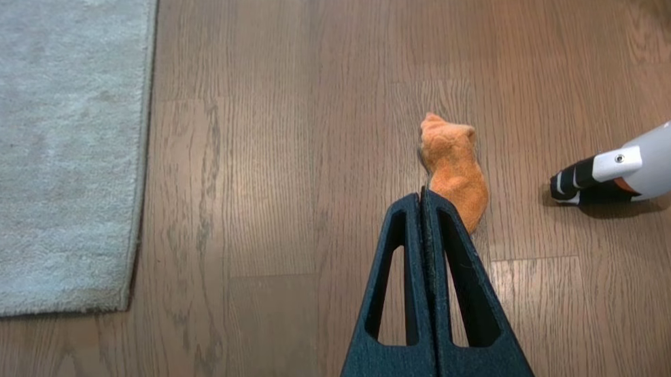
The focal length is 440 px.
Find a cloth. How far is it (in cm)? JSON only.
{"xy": [453, 164], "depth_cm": 61.6}
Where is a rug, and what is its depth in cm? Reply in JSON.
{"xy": [37, 135], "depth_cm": 70.4}
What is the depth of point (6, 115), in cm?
71.6
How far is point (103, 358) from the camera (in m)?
0.622
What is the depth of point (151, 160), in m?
0.692
